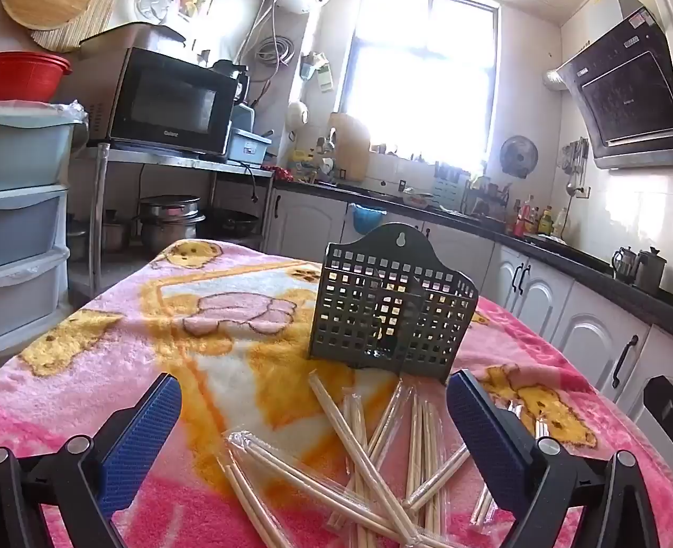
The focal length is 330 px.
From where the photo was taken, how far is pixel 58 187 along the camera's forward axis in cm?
50.6

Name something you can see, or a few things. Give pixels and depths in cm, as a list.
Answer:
- dark green perforated utensil holder [391, 307]: 35.1 cm
- microwave [166, 100]: 70.8 cm
- pink blanket-covered table [61, 396]: 18.4 cm

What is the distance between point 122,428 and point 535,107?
2.677 m

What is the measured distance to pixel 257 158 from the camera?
5.193 feet

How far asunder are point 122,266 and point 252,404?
82.8 cm

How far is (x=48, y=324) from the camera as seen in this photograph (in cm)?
54.3

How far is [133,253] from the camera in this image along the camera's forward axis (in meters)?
0.968

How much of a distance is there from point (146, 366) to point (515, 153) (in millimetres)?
2390

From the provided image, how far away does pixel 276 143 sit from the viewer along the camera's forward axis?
6.315ft

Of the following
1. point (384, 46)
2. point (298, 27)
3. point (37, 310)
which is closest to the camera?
point (37, 310)

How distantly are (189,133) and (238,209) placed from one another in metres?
0.990

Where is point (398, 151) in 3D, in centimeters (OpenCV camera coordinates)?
(45.1, -86.8, 217.5)

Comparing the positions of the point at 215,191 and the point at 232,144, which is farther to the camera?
the point at 215,191

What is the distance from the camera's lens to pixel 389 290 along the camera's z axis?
33.8 cm

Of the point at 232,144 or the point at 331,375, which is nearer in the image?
the point at 331,375

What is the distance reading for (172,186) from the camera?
4.614 feet

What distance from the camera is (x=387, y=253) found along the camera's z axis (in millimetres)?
400

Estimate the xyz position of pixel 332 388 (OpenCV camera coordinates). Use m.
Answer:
(-0.003, 0.113, 0.310)
